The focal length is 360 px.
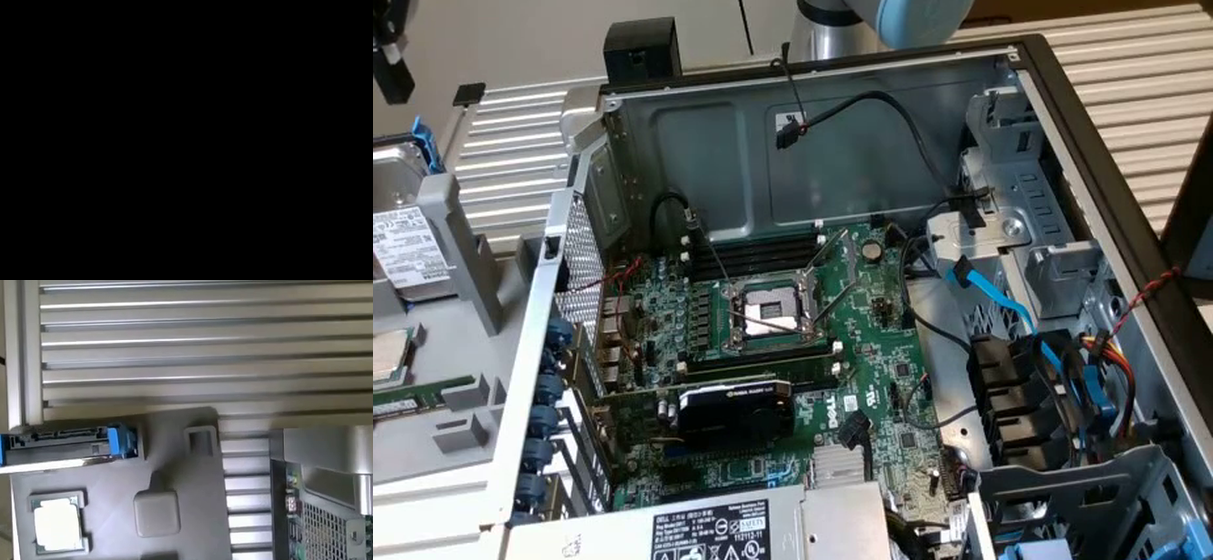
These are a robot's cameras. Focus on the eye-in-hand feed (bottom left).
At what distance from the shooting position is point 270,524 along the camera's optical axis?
377 mm

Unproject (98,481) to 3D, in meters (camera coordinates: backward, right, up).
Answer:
(-0.361, -0.091, -0.063)

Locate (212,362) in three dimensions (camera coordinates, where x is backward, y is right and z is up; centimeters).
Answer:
(-38.3, 2.7, 6.0)

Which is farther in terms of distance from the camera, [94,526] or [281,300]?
[281,300]

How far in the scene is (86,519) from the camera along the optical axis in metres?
0.357

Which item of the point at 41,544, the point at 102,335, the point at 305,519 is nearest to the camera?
the point at 305,519

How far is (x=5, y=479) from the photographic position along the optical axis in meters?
1.177

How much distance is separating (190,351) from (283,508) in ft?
0.614

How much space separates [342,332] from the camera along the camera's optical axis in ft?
1.294

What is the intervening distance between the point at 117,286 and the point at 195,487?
227 mm

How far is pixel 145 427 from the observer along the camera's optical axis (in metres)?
0.370

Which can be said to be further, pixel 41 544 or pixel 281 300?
pixel 281 300

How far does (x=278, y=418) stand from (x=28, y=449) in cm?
25.9

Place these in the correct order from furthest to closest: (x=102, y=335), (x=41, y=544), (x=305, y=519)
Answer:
(x=102, y=335), (x=41, y=544), (x=305, y=519)

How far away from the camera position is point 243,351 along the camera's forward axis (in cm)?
38.6

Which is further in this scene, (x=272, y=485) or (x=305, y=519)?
(x=272, y=485)

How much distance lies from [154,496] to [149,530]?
0.86 inches

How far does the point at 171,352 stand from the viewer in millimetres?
381

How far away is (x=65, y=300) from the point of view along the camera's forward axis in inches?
14.83

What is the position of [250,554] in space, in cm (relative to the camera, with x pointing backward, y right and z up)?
(-37.3, 6.7, -14.1)

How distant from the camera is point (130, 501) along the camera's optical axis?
1.190 ft

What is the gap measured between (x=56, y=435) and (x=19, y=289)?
0.239 m

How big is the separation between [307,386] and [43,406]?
0.280m
